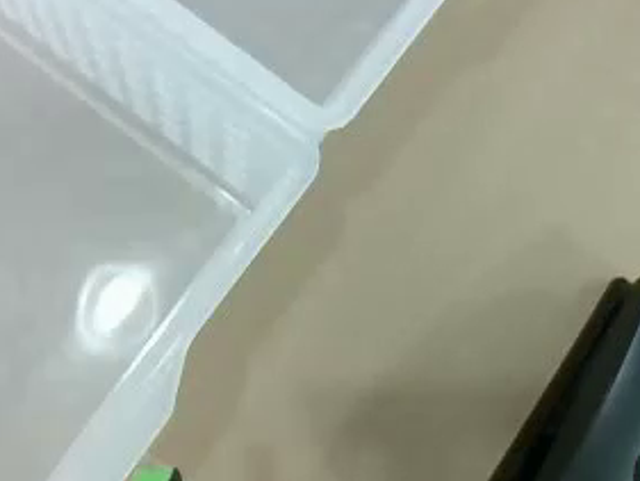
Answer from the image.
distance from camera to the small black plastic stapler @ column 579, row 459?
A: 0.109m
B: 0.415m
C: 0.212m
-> C
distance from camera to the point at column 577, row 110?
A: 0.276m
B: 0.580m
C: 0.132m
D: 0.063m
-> A
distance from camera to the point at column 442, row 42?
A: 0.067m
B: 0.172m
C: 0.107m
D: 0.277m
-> D
